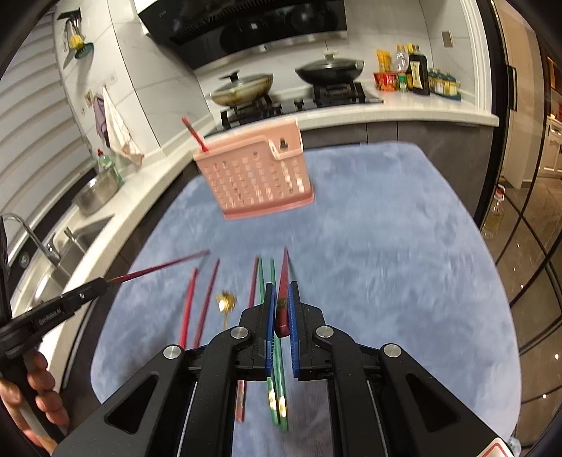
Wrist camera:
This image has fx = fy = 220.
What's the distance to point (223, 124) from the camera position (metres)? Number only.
0.890
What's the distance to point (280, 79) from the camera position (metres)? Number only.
1.010
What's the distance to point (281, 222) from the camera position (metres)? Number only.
0.381
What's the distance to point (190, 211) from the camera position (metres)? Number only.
0.502
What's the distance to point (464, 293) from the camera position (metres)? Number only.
0.196
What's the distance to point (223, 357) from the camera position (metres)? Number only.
0.061
